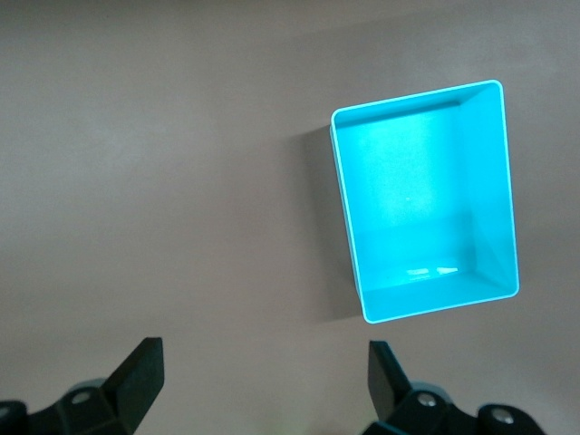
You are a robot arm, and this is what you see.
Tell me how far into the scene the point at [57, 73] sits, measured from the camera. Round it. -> I'd estimate 56cm.
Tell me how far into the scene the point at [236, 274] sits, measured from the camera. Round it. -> I'd estimate 62cm.
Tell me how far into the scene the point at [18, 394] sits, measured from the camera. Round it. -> I'd estimate 64cm.
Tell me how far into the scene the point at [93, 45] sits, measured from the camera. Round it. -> I'd estimate 55cm.
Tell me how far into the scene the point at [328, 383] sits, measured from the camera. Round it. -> I'd estimate 66cm.
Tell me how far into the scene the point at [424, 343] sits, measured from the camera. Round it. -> I'd estimate 65cm.
